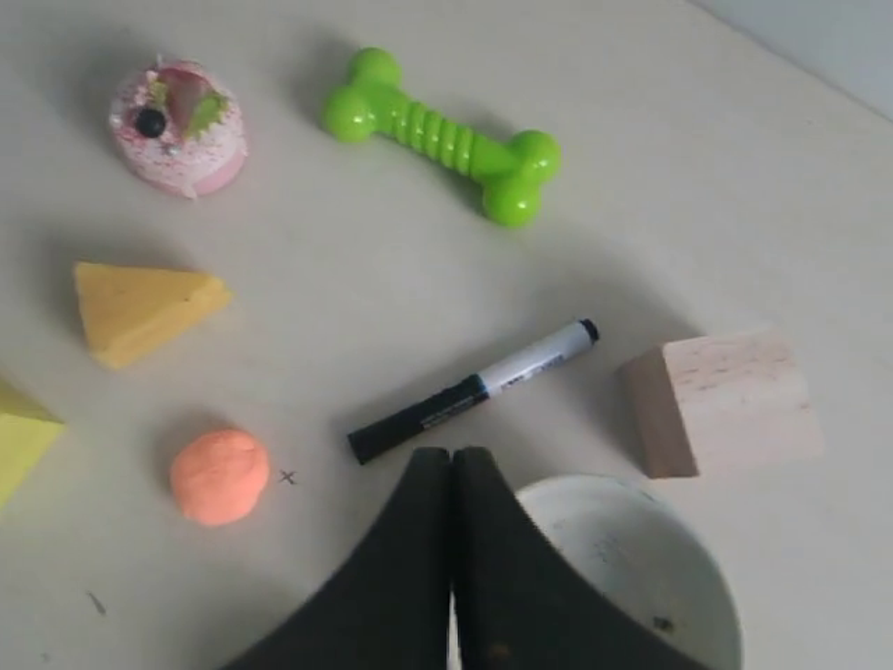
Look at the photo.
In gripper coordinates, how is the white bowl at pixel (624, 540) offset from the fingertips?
3.4 inches to the right, 5.8 inches down, 6.7 inches forward.
